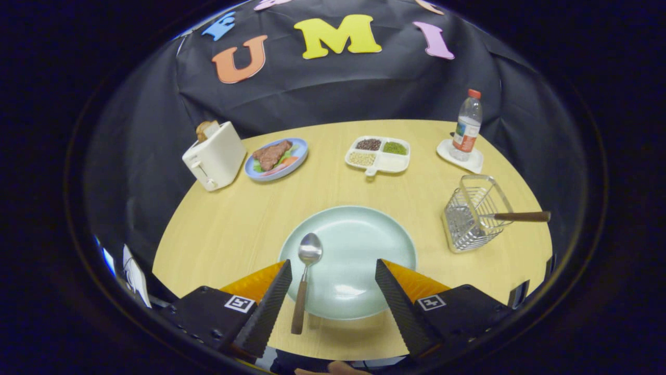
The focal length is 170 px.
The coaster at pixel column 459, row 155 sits 13.4 in from the camera.
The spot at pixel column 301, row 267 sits 8.8 in from the camera.
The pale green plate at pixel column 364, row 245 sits 9.5 in from the camera.
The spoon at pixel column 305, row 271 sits 8.4 in from the camera.
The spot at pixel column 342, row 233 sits 10.3 in from the camera.
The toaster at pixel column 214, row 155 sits 13.5 in from the camera.
